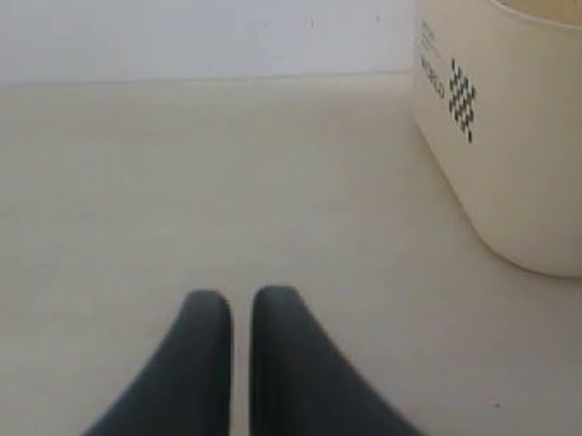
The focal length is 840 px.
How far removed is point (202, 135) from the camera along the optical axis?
2.003 feet

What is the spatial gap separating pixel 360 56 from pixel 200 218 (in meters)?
0.247

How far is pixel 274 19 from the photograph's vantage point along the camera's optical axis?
2.190 ft

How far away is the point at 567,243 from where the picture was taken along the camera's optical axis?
1.484ft

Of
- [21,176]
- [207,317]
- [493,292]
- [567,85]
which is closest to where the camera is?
[207,317]

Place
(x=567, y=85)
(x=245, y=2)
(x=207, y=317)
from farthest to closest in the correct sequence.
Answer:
(x=245, y=2), (x=567, y=85), (x=207, y=317)

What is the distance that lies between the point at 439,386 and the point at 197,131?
0.291 meters

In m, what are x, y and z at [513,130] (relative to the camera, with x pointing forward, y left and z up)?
(0.437, -0.113, 0.045)

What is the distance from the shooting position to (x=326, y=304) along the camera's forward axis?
446 millimetres

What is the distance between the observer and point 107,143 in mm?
599

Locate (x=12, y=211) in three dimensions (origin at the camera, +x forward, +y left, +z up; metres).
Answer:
(0.521, 0.173, 0.004)

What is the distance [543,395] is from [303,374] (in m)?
0.330

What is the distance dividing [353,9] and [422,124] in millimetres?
129

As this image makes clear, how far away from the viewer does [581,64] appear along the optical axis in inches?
15.53

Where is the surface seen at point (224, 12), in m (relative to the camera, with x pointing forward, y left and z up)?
(0.662, 0.052, 0.163)

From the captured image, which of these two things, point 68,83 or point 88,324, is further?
point 68,83

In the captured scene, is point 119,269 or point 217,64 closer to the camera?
point 119,269

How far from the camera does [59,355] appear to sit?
415 millimetres

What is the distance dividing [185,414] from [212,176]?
0.481 metres

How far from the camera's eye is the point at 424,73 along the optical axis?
1.870 feet

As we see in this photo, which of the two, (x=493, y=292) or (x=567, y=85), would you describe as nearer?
(x=567, y=85)

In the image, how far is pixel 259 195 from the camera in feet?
1.770

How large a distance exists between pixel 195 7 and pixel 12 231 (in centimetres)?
25.1
